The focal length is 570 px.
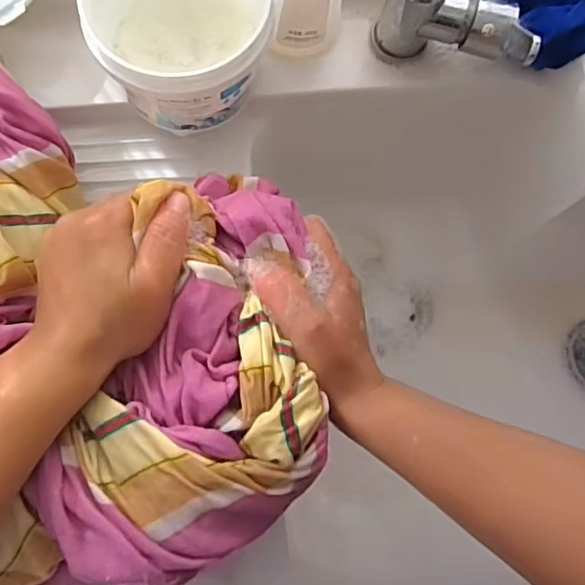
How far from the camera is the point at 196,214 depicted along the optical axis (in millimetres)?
315

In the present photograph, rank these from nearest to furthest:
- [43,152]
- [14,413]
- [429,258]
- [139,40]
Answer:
[14,413] → [43,152] → [139,40] → [429,258]

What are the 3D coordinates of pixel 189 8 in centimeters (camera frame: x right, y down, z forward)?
(-8.0, -21.9, 41.5)

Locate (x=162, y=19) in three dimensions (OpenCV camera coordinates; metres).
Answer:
(-0.100, -0.210, 0.414)

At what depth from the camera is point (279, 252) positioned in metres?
0.33

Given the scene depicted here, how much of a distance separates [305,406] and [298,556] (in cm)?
29.8

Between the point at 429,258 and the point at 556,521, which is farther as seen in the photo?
the point at 429,258

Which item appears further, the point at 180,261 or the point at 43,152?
the point at 43,152

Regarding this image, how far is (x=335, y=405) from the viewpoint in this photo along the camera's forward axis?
12.85 inches

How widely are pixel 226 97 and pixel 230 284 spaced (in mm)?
153

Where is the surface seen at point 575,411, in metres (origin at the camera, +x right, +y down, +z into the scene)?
(0.283, 0.117, 0.598)

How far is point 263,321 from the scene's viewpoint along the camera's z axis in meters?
0.31

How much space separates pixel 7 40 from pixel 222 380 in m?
0.34

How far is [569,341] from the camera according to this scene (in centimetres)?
60.8

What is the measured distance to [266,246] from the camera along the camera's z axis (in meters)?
0.33

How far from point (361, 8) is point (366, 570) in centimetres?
49.1

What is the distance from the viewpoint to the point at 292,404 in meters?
0.28

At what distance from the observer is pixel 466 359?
610mm

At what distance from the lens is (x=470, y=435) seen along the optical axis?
31.5 cm

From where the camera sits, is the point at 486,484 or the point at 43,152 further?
the point at 43,152

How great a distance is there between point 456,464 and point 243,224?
17.2cm

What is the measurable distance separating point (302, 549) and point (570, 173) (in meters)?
0.40

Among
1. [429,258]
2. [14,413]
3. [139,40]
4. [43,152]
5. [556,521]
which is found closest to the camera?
[14,413]
